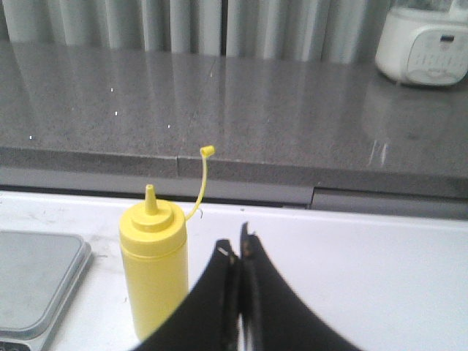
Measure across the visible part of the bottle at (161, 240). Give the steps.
True size ≈ 6.2 cm
Opposite edges: (120, 232), (186, 245)
Size in pixels = √((186 - 120)² + (245 - 232)²) = 67 px
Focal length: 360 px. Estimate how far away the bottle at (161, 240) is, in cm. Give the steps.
Distance from the camera = focal length × true size / size in pixels = 360 × 6.2 / 67 = 33.3 cm
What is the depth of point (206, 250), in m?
0.528
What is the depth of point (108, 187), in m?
0.616
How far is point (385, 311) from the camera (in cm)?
45.3
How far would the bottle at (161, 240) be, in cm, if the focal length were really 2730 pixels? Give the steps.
Distance from the camera = focal length × true size / size in pixels = 2730 × 6.2 / 67 = 252.6 cm
